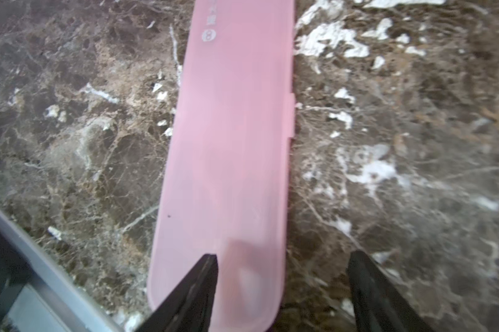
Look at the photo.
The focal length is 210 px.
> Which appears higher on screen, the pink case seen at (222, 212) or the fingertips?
The pink case seen at (222, 212).
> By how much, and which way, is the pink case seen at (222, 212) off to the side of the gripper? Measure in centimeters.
Left by 3.5 cm.
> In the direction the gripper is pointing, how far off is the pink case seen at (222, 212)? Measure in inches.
1.3 in.
